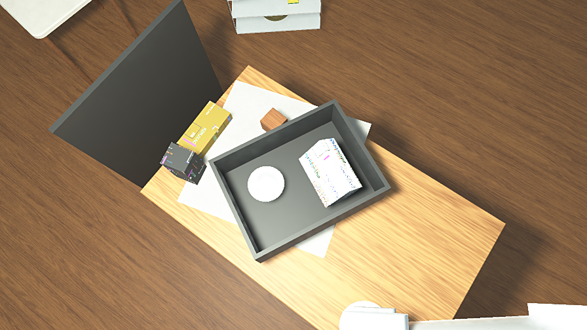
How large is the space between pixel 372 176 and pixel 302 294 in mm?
378

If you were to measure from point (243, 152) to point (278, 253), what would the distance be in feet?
0.999

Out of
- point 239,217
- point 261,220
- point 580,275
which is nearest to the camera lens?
point 239,217

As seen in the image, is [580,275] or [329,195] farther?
[580,275]

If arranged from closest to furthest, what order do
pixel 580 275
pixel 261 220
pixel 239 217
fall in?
1. pixel 239 217
2. pixel 261 220
3. pixel 580 275

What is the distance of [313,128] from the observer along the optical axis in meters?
1.177

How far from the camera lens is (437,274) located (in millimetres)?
1041

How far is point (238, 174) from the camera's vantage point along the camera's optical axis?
1.155 meters

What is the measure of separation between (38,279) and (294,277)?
1.543 meters

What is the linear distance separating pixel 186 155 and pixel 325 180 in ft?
1.276

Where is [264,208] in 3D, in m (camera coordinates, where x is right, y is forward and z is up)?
(-0.086, 1.118, -0.128)

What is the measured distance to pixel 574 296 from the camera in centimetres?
176.1

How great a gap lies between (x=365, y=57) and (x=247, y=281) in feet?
4.610

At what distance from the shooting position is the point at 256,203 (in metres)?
1.123

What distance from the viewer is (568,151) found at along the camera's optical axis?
6.505 ft

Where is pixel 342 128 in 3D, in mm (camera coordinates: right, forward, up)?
(145, 1120, 107)

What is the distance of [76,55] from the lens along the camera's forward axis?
7.586ft

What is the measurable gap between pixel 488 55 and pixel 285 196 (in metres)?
1.717

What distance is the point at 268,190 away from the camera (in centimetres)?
113.0

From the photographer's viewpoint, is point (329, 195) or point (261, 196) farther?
point (261, 196)

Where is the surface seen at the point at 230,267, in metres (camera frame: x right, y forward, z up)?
(-0.307, 1.872, -0.504)

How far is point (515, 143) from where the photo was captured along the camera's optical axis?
79.15 inches
